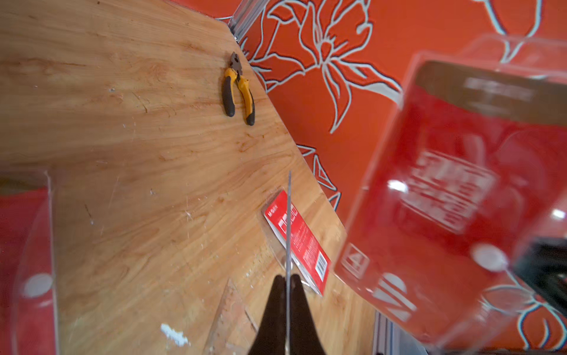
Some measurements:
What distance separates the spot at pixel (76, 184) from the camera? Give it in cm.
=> around 16.9 centimetres
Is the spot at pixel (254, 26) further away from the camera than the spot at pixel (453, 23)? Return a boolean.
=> true
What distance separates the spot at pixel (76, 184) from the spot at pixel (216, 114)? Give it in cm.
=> around 19.7 centimetres
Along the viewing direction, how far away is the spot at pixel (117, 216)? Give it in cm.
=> around 18.1 centimetres
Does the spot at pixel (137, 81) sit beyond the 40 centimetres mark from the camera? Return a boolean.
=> false
